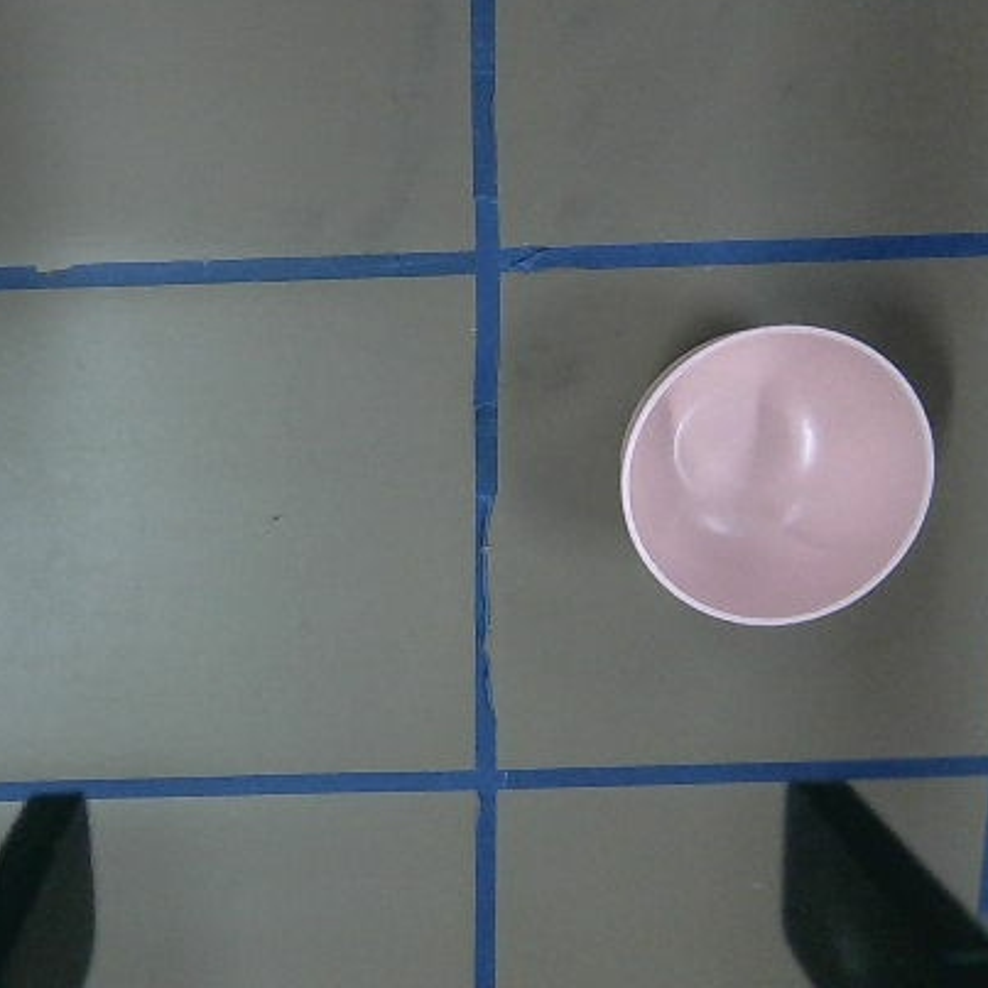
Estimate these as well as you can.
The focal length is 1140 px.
Question: Distance of the bowl at column 778, row 449 from the lens? (in cm)
Answer: 48.9

Question: Check: the bowl at column 778, row 449 lies to the left of the end effector?
Answer: no

Question: Quick one: in the hand's frame, is the bowl at column 778, row 449 up or down from the tool line, and how far? (in cm) Use signs: + is up.
Answer: 0.3

